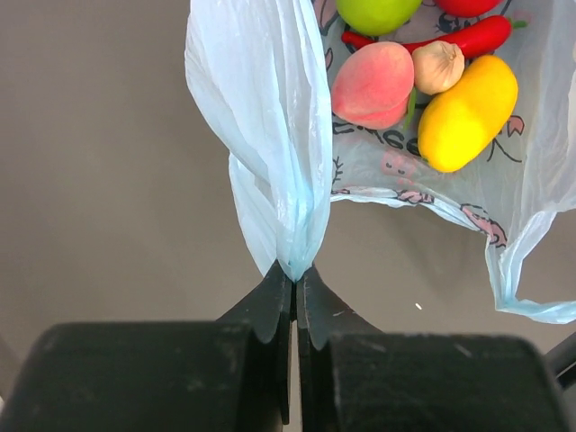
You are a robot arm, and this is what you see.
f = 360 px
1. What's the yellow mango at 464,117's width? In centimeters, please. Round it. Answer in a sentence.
The yellow mango at 464,117 measures 6 cm across.
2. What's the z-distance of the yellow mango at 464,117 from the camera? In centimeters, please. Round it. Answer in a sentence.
Along the camera's viewing axis, the yellow mango at 464,117 is 31 cm out.
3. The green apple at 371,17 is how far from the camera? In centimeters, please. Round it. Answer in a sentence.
The depth of the green apple at 371,17 is 30 cm.
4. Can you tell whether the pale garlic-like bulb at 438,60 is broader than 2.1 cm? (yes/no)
yes
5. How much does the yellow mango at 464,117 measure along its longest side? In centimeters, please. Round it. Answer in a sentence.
The maximum extent of the yellow mango at 464,117 is roughly 11 cm.
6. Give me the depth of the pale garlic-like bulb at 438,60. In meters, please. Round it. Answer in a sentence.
In this image, the depth of the pale garlic-like bulb at 438,60 is roughly 0.30 m.
